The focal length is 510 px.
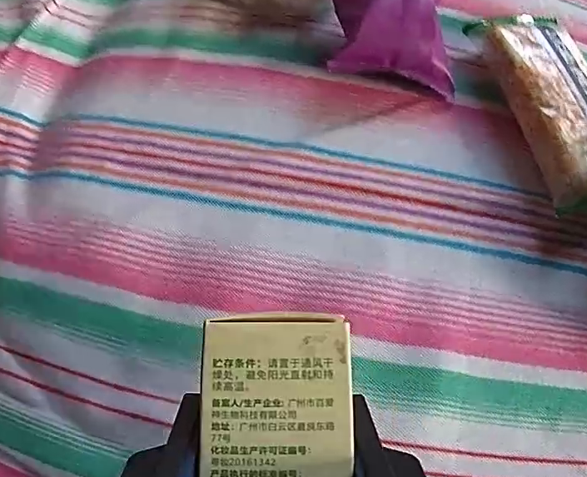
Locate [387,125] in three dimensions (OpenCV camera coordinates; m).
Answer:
(0.038, -0.046, 0.202)

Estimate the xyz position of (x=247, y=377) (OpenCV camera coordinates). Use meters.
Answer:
(-0.009, 0.027, 0.099)

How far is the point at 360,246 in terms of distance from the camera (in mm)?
176

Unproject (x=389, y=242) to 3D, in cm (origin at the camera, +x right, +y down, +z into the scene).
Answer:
(3.3, 0.1, 17.7)

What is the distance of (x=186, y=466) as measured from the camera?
3.49 inches

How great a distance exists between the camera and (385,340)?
6.29 inches

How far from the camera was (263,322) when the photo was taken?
10.4 centimetres

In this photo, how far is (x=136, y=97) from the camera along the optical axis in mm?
208

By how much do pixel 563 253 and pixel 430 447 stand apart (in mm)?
91

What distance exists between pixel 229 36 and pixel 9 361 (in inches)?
6.67

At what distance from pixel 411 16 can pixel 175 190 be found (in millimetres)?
120

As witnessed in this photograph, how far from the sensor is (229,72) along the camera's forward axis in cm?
21.5

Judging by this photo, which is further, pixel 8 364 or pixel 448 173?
pixel 448 173

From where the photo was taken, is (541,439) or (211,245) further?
(211,245)

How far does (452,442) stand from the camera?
144 millimetres

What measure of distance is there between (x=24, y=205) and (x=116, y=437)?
102 mm

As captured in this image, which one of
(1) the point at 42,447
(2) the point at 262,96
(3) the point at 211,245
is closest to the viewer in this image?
(1) the point at 42,447

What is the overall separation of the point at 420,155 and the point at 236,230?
78mm

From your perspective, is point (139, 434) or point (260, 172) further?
point (260, 172)

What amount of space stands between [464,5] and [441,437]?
0.215 meters

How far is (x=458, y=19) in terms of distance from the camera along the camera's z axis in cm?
23.8

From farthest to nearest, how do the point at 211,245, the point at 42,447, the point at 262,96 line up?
1. the point at 262,96
2. the point at 211,245
3. the point at 42,447

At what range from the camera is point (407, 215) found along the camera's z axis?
0.599 feet
